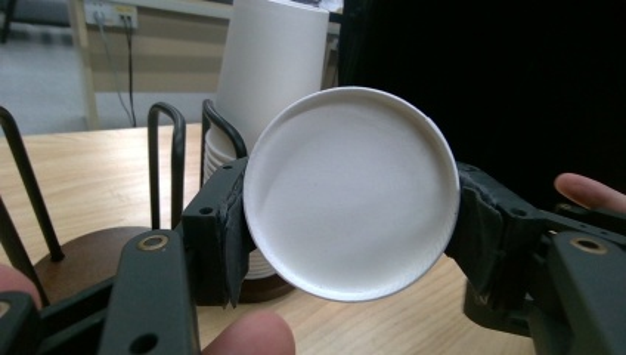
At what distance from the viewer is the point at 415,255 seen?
0.088m

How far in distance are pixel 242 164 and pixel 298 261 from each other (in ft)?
0.112

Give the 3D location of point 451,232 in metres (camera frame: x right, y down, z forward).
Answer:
(0.036, 0.015, 0.084)

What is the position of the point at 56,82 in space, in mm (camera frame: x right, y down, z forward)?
(-1710, -637, 2121)

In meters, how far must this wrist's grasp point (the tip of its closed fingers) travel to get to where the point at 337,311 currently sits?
0.165

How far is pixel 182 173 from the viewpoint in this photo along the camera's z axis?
0.565 ft

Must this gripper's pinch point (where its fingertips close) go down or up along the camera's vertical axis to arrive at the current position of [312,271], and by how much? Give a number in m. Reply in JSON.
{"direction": "down", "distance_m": 0.018}

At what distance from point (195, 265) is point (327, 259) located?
3.5 centimetres

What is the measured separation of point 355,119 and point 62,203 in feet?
1.012

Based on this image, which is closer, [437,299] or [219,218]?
[219,218]

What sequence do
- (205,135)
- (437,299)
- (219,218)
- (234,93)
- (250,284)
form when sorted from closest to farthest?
1. (219,218)
2. (234,93)
3. (205,135)
4. (250,284)
5. (437,299)

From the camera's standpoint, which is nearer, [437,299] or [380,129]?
[380,129]

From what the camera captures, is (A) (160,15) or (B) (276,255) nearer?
(B) (276,255)

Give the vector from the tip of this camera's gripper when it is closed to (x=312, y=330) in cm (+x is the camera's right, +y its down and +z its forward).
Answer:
(-1.0, 10.2, 11.6)

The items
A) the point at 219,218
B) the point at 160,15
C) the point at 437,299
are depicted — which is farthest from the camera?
the point at 160,15

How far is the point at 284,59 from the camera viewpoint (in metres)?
0.172

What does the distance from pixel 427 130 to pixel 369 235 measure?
0.110ft

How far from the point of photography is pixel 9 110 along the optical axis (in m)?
1.692

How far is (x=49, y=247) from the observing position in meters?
0.217

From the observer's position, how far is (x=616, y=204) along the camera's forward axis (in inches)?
7.79

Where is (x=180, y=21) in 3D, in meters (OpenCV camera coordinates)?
(-0.565, -0.666, 1.360)

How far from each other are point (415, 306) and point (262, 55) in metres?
0.228

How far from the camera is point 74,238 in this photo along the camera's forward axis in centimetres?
25.5

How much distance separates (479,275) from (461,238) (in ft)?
0.038

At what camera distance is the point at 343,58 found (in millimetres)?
1547

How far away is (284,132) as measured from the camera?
0.092 m

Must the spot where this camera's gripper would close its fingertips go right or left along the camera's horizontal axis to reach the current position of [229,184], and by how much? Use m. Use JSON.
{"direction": "left", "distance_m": 0.032}
